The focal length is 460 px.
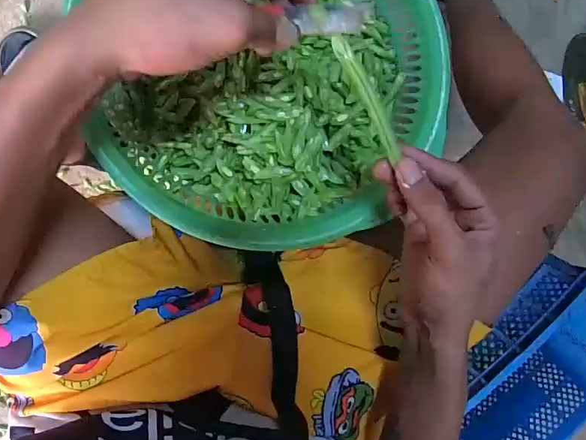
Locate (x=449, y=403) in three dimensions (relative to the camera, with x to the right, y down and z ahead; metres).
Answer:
(0.130, 0.133, 0.324)

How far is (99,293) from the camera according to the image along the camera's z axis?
0.33m

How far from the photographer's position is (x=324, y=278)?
0.43 metres

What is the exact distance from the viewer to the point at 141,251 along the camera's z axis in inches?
14.97

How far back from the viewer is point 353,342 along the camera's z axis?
403mm

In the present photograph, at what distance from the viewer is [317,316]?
42.0 centimetres

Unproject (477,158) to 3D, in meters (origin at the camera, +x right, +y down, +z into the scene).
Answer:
(0.198, -0.064, 0.456)

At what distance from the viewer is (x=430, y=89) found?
1.252ft

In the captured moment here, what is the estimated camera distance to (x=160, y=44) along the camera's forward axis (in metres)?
0.20

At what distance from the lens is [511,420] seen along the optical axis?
88.3cm

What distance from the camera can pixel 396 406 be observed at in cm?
34.8

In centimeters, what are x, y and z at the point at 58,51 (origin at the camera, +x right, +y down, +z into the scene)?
(-10.5, -8.3, 18.8)
